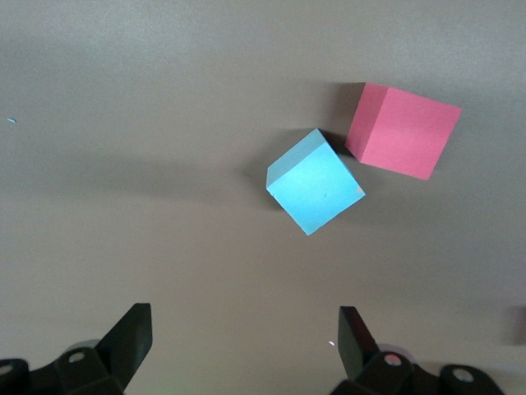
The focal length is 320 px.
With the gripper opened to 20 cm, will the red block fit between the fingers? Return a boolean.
true
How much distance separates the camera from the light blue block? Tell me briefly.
Looks like 26.3 cm.
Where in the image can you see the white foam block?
I can't tell, because I don't see any white foam block.
